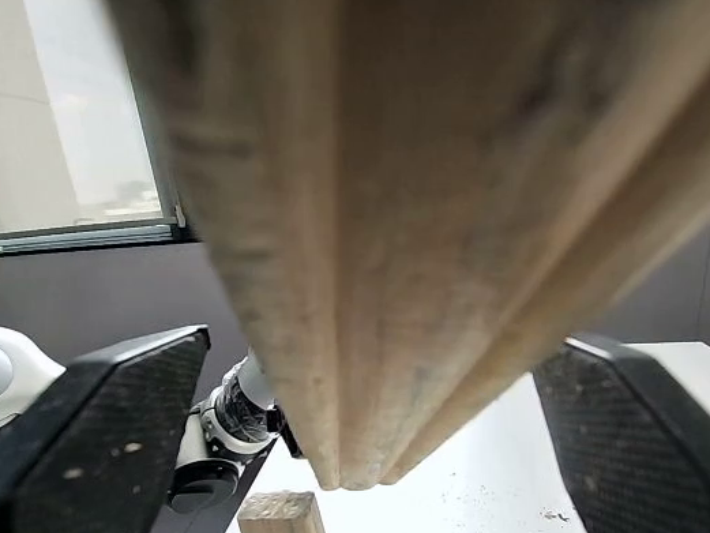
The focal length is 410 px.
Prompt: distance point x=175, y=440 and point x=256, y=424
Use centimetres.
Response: 27.2

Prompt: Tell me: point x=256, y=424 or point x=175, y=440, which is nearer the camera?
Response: point x=175, y=440

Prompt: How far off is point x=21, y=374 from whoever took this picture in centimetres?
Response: 30.1

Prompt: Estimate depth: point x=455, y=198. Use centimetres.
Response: 4.2

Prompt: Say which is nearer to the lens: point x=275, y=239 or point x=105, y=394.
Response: point x=275, y=239

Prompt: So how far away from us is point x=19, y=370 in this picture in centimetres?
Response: 30.1

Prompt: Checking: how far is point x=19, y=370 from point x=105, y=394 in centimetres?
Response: 31.2

